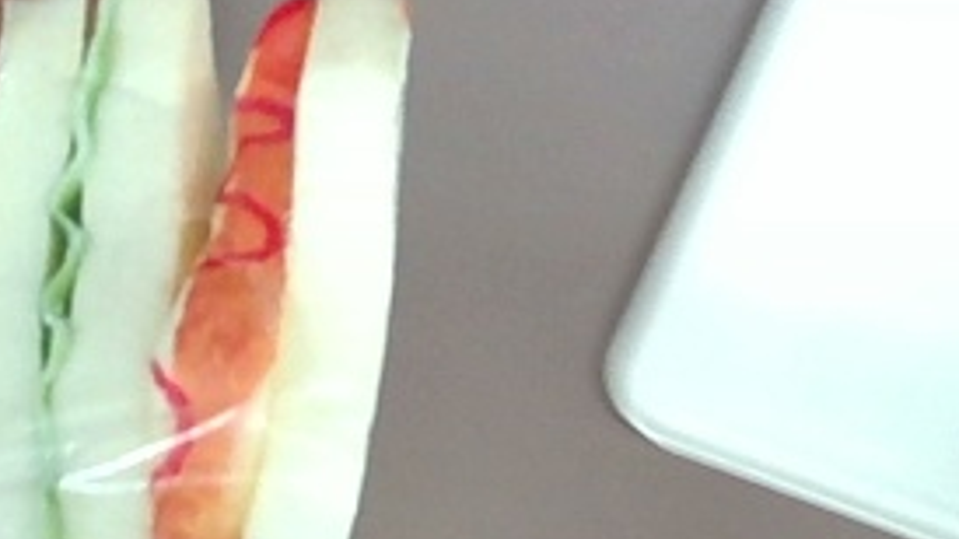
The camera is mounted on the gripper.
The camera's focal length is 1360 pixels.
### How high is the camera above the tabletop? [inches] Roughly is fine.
23 inches

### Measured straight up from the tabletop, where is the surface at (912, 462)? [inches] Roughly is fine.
0 inches

